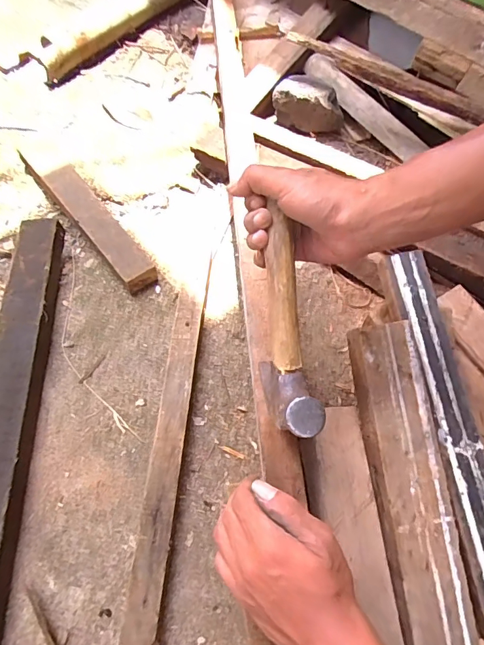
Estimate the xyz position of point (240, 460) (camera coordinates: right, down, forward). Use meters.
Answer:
(-0.002, 0.157, 0.501)

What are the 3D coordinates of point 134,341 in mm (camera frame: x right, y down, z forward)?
(-140, 24, 572)

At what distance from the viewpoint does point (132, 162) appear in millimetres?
752

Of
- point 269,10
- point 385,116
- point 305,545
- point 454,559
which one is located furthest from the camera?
point 269,10

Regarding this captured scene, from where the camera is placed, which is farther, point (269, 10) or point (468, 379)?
point (269, 10)

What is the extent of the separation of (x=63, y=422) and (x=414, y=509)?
15.25 inches

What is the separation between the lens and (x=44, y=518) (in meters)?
0.464

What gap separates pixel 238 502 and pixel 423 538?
0.608 ft

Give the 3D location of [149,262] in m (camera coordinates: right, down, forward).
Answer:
(-0.126, -0.081, 0.598)

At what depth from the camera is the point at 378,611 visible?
0.397 metres

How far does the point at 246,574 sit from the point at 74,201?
0.549m

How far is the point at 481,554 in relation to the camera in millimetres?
427

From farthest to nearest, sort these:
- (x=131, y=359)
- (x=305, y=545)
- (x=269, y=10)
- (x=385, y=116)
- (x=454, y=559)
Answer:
(x=269, y=10) > (x=385, y=116) > (x=131, y=359) > (x=454, y=559) > (x=305, y=545)

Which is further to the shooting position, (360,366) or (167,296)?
(167,296)

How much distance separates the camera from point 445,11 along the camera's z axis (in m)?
0.691

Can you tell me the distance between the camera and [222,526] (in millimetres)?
362

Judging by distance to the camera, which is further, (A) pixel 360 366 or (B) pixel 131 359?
(B) pixel 131 359

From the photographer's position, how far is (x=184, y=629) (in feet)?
1.378

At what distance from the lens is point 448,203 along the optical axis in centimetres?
31.3

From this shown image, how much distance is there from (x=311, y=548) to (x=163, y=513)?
0.185 metres

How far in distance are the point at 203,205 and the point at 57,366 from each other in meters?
0.341

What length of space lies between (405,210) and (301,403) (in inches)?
6.32

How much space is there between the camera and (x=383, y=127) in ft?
2.440
